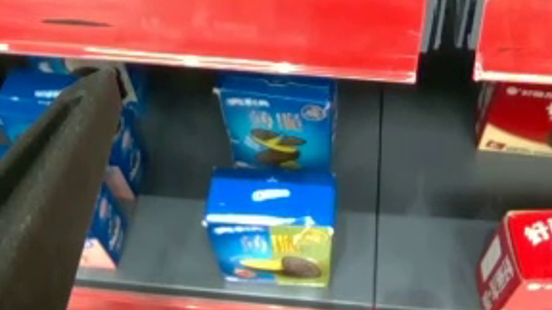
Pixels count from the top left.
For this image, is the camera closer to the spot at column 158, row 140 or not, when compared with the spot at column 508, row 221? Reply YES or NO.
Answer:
NO
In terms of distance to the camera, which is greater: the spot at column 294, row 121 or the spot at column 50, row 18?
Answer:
The spot at column 294, row 121, by depth.
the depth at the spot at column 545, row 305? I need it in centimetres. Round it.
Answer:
I'd estimate 49 cm.
